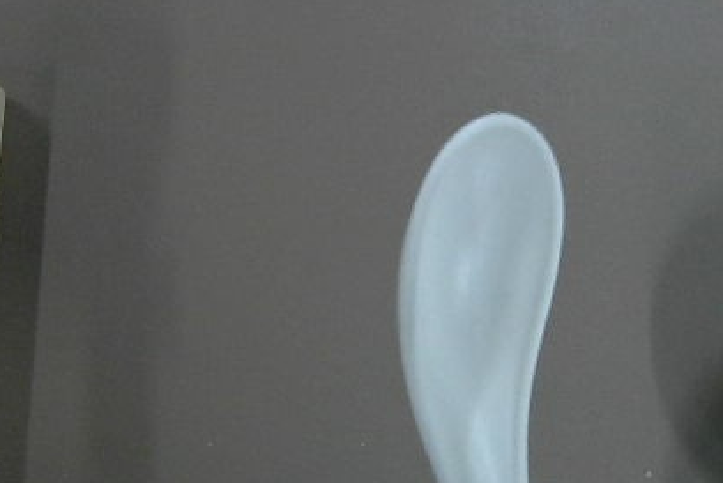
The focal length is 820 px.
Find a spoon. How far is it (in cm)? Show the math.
Position in the image: (481, 253)
Opposite edges: (402, 358), (534, 367)
Span in pixels = sqrt((534 - 402)**2 + (367 - 358)**2) = 132 px
Actual span ~ 2.6 cm
Distance = focal length * actual span / span in pixels = 820 * 2.6 / 132 = 16.2 cm
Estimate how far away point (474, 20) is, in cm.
31.9
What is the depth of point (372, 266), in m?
0.291
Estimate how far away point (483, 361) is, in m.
0.161
